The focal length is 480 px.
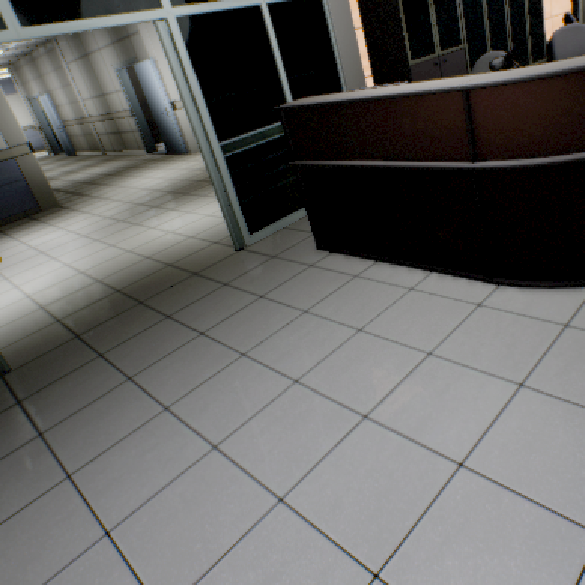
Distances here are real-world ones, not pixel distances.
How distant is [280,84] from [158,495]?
12.0 feet

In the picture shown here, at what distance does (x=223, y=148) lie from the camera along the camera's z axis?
4278mm

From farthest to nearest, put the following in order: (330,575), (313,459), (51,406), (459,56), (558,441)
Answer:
(459,56) → (51,406) → (313,459) → (558,441) → (330,575)

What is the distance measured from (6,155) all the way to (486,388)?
29.2 feet

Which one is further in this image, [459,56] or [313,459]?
[459,56]

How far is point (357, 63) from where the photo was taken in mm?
4931

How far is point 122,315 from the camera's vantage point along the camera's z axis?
4.02 meters

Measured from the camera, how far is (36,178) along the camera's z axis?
889 cm

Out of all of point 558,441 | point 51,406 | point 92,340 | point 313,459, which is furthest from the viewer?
point 92,340

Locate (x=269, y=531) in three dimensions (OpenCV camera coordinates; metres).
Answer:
(-0.06, 0.86, 1.87)

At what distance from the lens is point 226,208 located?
174 inches

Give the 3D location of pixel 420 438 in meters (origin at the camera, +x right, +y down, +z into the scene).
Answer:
(0.54, 0.60, 2.00)

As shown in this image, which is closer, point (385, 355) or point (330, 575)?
point (330, 575)

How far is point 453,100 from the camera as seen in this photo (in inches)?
94.4

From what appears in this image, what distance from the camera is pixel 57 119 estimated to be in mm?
16197

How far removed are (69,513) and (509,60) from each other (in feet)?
10.5

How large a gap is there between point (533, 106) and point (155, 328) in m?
2.83

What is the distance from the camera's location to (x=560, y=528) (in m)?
1.50

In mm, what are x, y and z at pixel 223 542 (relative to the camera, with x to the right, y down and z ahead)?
(-231, 898, 1902)

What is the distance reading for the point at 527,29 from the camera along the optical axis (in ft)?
19.5

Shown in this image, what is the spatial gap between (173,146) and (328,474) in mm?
10387

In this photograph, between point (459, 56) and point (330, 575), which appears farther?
point (459, 56)

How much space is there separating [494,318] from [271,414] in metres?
1.27
